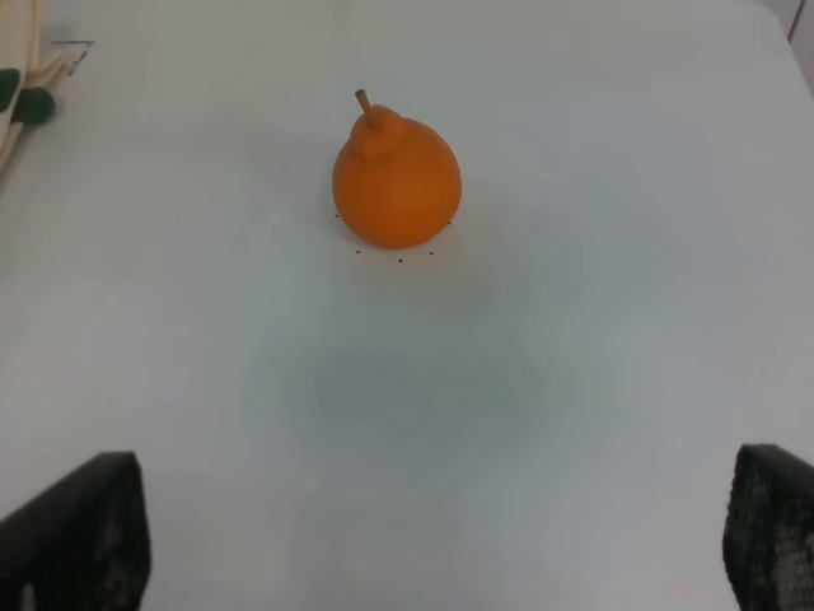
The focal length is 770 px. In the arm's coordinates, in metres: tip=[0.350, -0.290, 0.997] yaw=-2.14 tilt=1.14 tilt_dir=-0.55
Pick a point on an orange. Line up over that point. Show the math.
Orange: pixel (396, 178)
Spot straight below the gripper: below the image
Offset right in the image ≈ -0.006 m
Offset up in the image ≈ 0.260 m
Image right, in the arm's axes = (cos(yaw), sin(yaw)) = (cos(-2.14), sin(-2.14)) = (-0.539, -0.842)
Image up, in the arm's axes = (-sin(yaw), cos(yaw)) = (0.842, -0.539)
Move = offset right × image right + offset up × image up = -0.006 × (-0.539, -0.842) + 0.260 × (0.842, -0.539) = (0.222, -0.135) m
Target = tip + move = (0.350, -0.290) + (0.222, -0.135) = (0.572, -0.425) m
Length of the move = √(0.222² + (-0.135)²) = 0.260 m
Lined up to begin with (within 0.02 m)? 0.260 ≥ 0.02, so no
